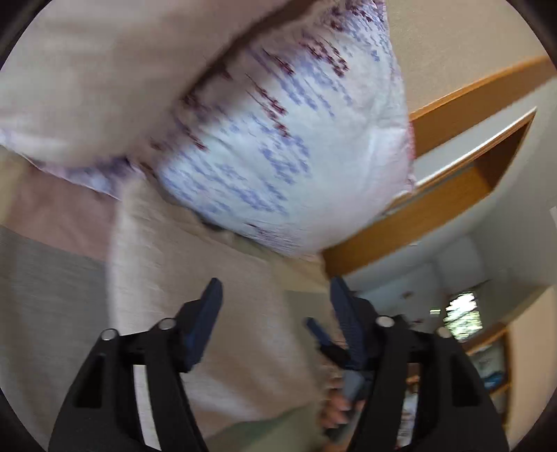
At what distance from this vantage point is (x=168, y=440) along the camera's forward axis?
3.8 centimetres

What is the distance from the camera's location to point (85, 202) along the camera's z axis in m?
0.228

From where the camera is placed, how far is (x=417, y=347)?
0.067 meters

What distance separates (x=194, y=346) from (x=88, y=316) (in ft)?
0.636

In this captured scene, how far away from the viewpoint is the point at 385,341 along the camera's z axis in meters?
0.070

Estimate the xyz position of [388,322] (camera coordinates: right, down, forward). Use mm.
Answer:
(39, 27, 79)

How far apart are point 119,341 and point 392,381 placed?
0.289ft

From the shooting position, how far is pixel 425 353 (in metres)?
0.066

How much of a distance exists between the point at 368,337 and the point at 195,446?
6.4 cm

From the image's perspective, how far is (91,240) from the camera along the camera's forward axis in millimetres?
220

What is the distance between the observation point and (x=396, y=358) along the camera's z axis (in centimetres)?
6.2

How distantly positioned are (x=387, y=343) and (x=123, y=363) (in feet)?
0.288

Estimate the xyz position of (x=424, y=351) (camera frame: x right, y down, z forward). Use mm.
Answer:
(49, 35, 66)

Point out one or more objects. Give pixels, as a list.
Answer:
- sweater (249, 324)
- shelf (487, 365)

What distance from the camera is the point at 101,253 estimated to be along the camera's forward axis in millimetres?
225
